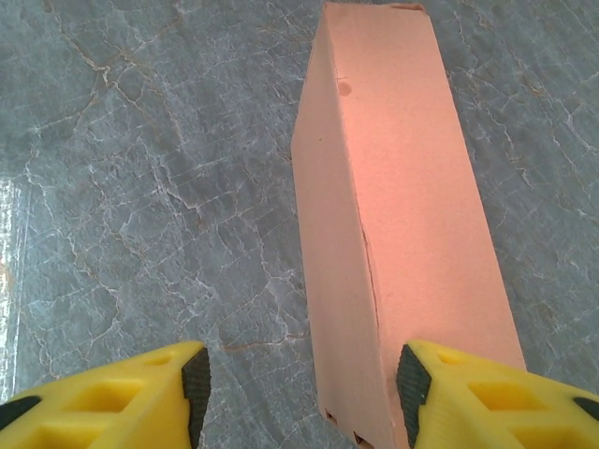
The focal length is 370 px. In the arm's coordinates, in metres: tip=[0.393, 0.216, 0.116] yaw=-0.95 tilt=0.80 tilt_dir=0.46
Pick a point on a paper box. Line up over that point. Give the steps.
Paper box: at (400, 262)
Spot straight below the gripper: (272, 354)
Gap right in the image ≈ 0.028 m
Gap up in the image ≈ 0.027 m
Image right, in the arm's axes = (cos(yaw), sin(yaw)) = (cos(-0.95), sin(-0.95)) = (0.582, -0.813)
Image up, in the arm's axes = (-sin(yaw), cos(yaw)) = (0.813, 0.582)
Move = gap right * image right + gap up * image up = 0.028 * (0.582, -0.813) + 0.027 * (0.813, 0.582) = (0.038, -0.007) m
Target = tip + move = (0.393, 0.216) + (0.038, -0.007) = (0.431, 0.209) m
Length of the move = sqrt(0.038^2 + (-0.007)^2) = 0.039 m
Lined up to begin with (within 0.02 m)? 0.039 >= 0.02, so no
